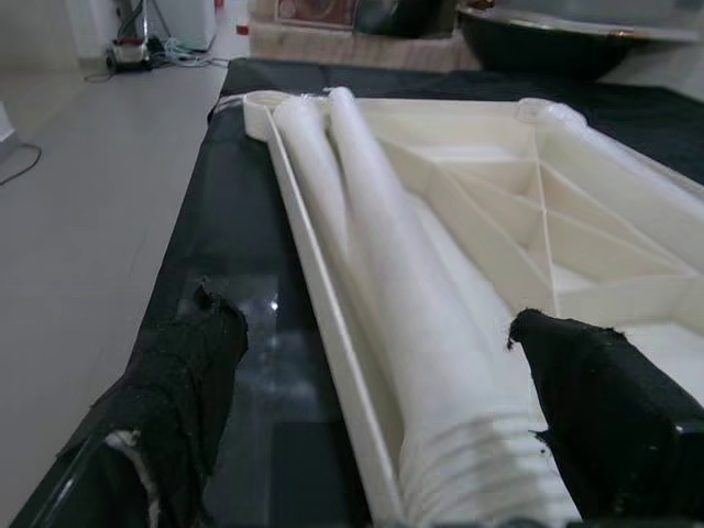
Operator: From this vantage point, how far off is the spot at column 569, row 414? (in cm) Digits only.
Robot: 8
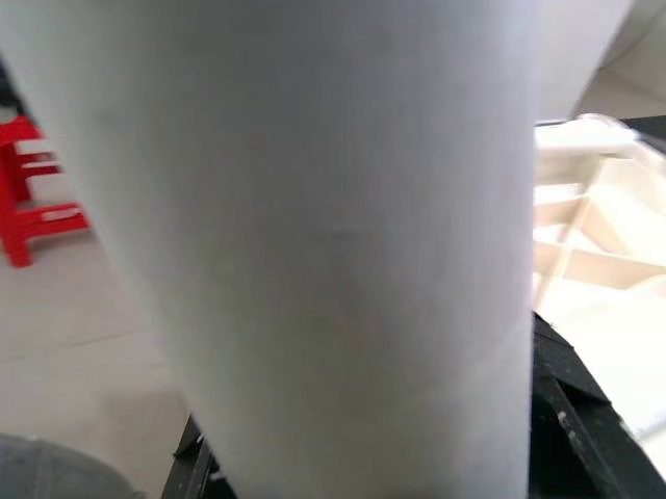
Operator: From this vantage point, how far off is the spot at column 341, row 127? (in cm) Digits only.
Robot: 4
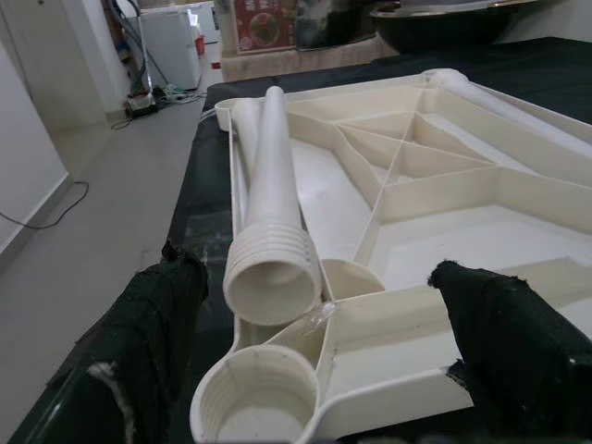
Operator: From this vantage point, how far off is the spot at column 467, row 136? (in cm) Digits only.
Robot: 44
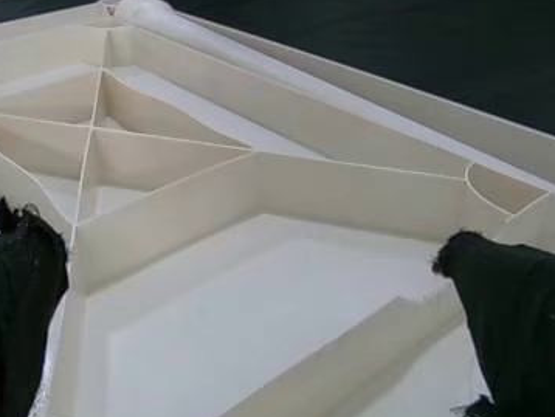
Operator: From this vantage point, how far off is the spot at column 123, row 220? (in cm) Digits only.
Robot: 27
